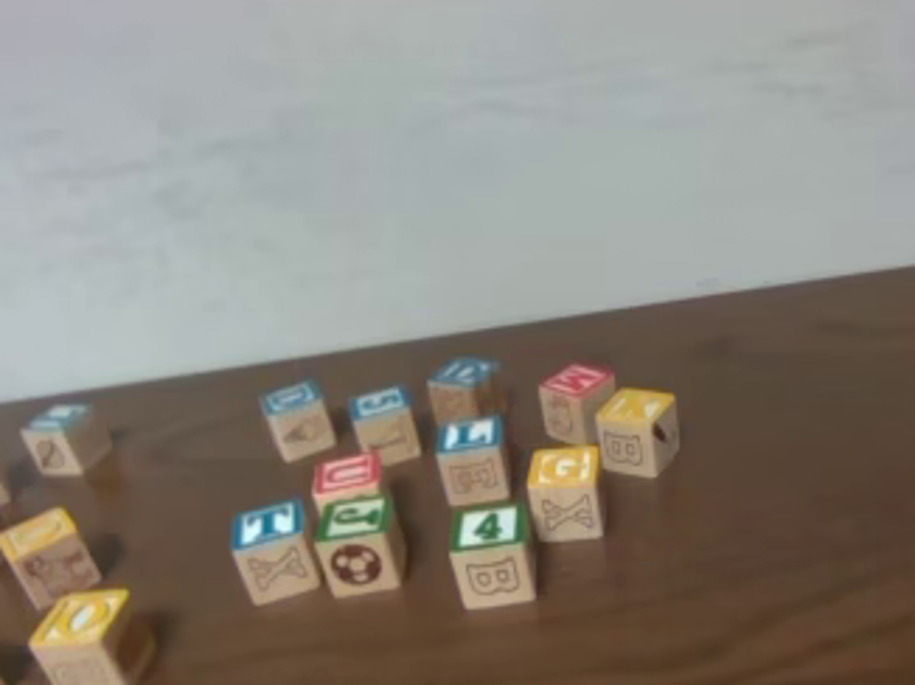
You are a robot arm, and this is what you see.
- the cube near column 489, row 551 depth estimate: 362 mm.
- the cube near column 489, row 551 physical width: 30 mm.
